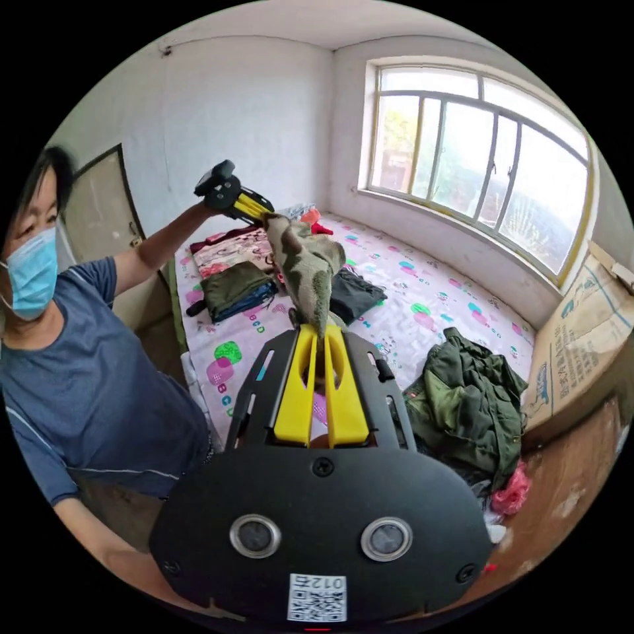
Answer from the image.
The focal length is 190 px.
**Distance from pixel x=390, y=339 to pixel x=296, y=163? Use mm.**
About 2536 mm

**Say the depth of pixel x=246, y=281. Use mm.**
About 1140 mm

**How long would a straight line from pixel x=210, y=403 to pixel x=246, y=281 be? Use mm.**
About 769 mm

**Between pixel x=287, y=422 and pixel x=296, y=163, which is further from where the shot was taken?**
Pixel x=296, y=163

